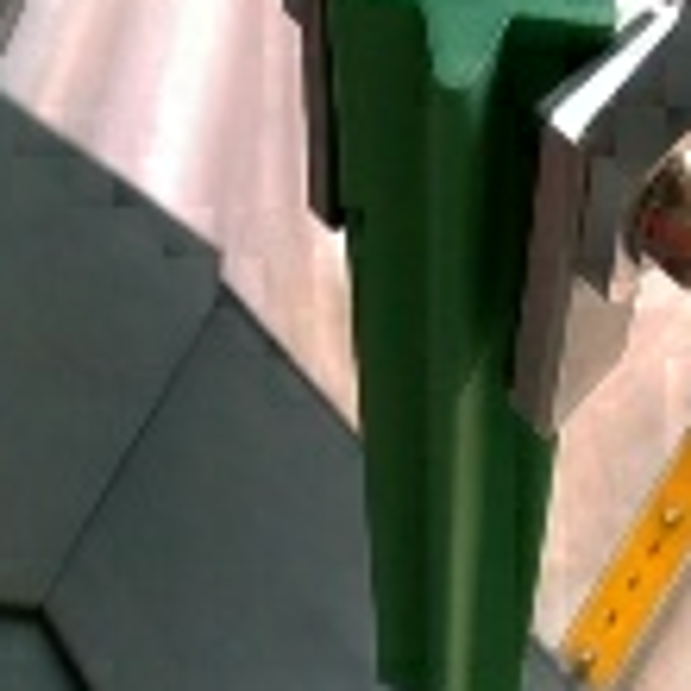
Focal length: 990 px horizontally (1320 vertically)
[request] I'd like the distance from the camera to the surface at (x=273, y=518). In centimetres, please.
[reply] 56.7
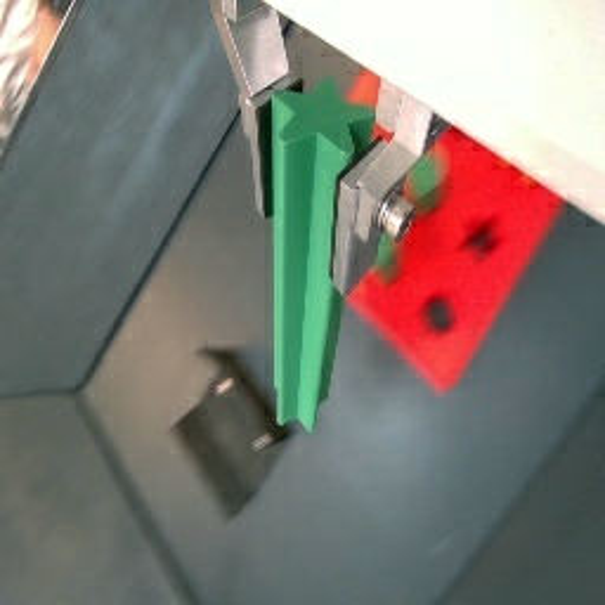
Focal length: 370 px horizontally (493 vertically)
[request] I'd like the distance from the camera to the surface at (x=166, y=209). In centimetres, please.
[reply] 53.7
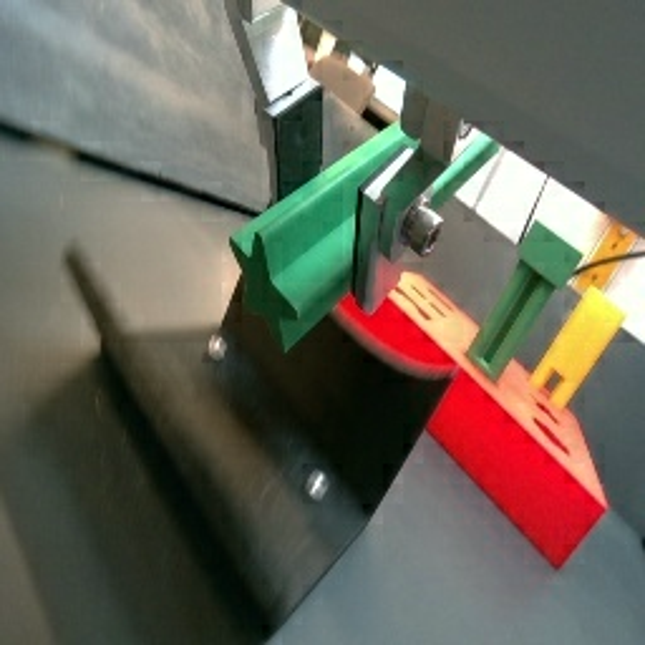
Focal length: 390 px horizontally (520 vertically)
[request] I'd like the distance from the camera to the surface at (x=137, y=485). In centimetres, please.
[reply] 14.0
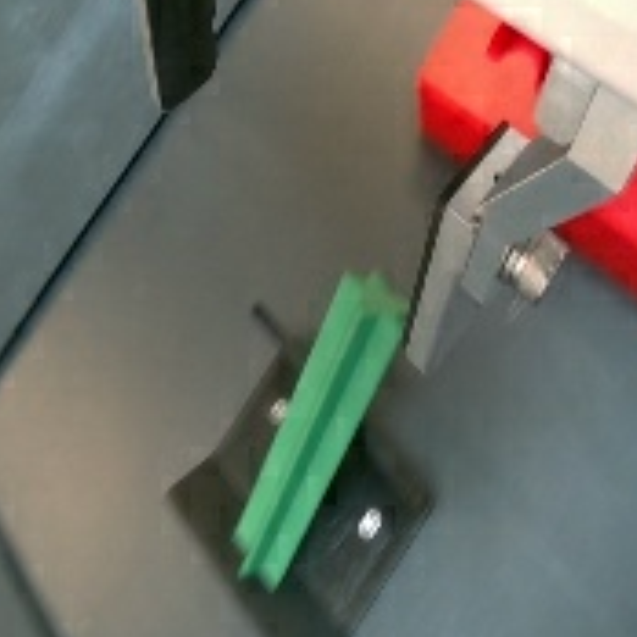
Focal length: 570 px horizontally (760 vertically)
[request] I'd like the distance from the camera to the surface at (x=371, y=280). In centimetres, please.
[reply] 27.5
